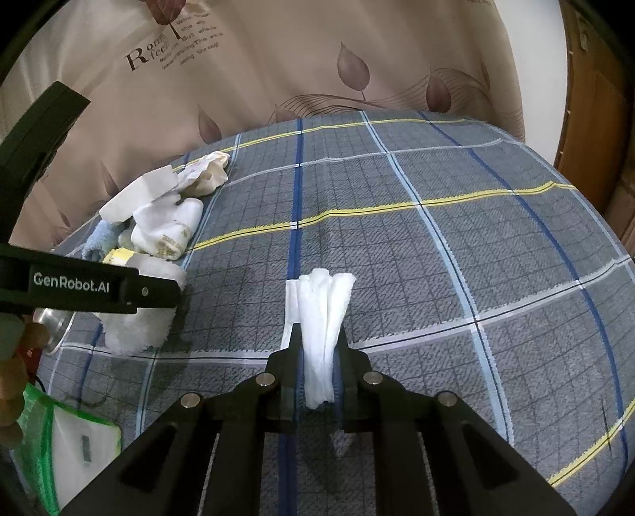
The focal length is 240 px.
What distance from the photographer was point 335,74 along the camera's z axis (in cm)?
30.3

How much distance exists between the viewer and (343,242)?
170 millimetres

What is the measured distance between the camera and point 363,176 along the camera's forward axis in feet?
0.733

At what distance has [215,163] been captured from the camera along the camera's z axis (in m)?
0.269

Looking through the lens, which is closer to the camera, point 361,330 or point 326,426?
point 326,426

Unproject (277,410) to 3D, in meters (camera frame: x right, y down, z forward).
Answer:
(-0.012, 0.045, 0.068)

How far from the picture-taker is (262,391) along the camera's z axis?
2.82 inches

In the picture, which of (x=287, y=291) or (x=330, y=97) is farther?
(x=330, y=97)

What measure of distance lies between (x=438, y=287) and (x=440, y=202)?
0.087 metres

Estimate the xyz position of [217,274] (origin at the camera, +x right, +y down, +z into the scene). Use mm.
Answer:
(-75, 4, 175)

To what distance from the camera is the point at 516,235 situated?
0.447ft

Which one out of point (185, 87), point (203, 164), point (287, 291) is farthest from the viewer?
point (185, 87)

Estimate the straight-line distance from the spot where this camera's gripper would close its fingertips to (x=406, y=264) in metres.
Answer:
0.070

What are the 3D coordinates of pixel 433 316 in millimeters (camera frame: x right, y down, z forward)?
(63, 25, 120)

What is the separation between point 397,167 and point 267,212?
139 mm

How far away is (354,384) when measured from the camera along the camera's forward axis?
7.7 centimetres

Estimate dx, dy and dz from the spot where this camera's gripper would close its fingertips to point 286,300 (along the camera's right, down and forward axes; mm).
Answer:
(-18, -19, 9)

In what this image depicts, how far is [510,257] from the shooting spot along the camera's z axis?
0.417 ft

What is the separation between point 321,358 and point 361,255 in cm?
8.3

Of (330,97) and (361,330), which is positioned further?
(330,97)

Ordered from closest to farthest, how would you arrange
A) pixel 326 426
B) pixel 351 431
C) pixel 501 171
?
pixel 351 431 < pixel 326 426 < pixel 501 171

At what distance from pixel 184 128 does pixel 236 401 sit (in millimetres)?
458

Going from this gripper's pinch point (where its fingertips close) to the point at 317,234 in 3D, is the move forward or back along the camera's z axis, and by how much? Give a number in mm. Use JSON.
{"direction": "forward", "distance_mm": 52}

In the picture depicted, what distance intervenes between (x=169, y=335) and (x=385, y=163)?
0.834 ft

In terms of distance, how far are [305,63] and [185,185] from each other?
0.898 feet

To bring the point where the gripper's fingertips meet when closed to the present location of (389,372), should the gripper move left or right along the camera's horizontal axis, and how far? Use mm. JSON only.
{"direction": "right", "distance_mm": 34}

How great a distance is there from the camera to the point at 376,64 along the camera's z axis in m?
0.286
